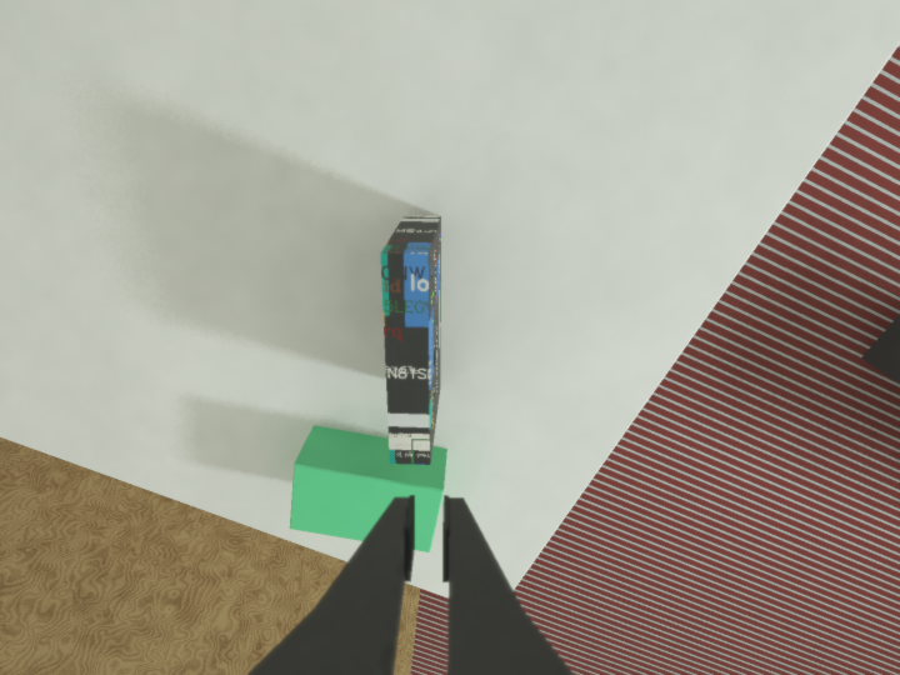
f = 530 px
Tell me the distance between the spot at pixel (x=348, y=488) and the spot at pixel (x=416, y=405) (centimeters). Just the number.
11.6
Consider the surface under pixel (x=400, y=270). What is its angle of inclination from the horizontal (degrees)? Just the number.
0
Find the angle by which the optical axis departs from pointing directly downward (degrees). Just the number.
24
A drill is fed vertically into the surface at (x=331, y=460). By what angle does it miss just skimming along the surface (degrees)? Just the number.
0
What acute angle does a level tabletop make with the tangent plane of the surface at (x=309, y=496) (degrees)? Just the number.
0
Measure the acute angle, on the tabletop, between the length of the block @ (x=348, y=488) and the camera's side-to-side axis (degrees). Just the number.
10
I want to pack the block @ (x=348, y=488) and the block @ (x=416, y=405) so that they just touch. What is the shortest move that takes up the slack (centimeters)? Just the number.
4.8
